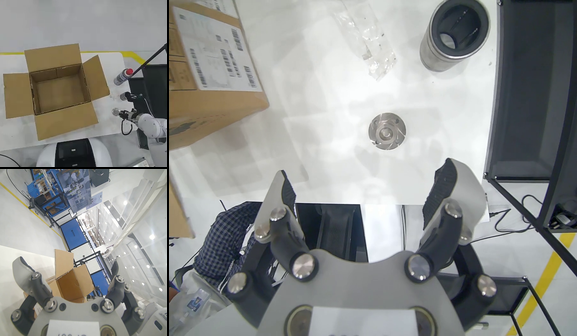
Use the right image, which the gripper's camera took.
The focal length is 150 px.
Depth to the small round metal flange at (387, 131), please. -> From the lens, the small round metal flange at (387, 131) is about 0.234 m away.
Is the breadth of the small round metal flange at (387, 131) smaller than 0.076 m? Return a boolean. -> true
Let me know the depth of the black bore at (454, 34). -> In this image, the depth of the black bore at (454, 34) is roughly 0.167 m.
